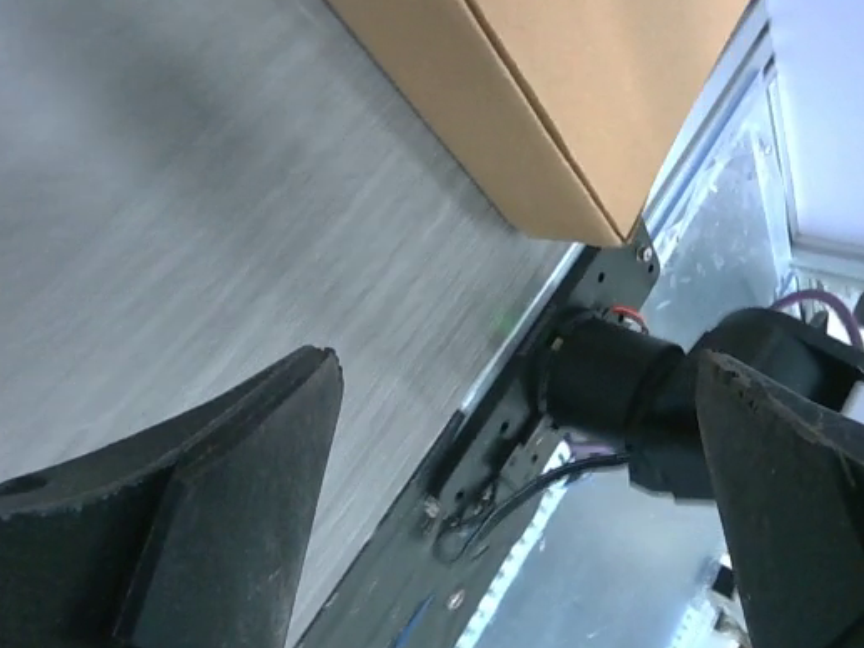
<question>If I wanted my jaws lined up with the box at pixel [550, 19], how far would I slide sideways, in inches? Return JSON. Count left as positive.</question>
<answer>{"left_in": -0.4}</answer>
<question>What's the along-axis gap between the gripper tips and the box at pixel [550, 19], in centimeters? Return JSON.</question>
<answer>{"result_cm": 12.2}</answer>
